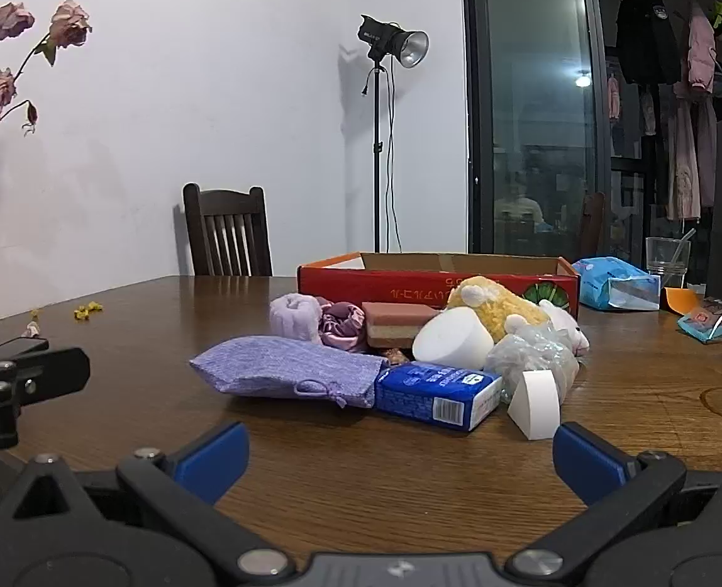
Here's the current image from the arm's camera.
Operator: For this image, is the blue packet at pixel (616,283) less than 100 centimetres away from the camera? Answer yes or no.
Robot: yes
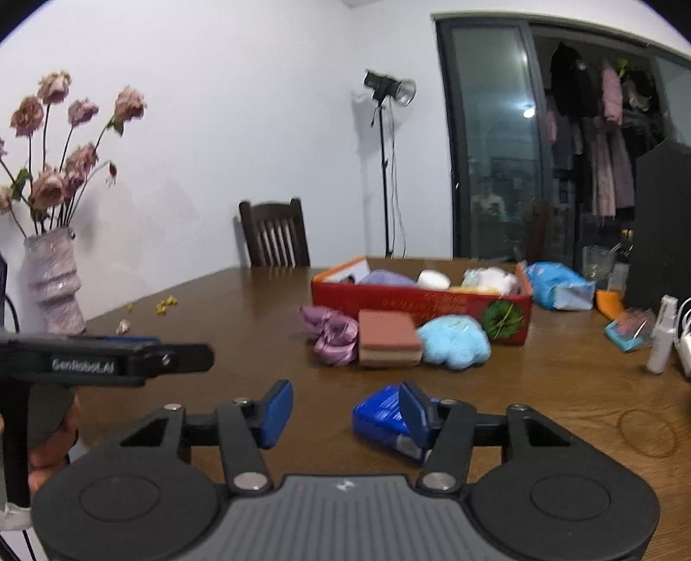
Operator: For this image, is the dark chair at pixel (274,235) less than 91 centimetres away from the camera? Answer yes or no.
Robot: no
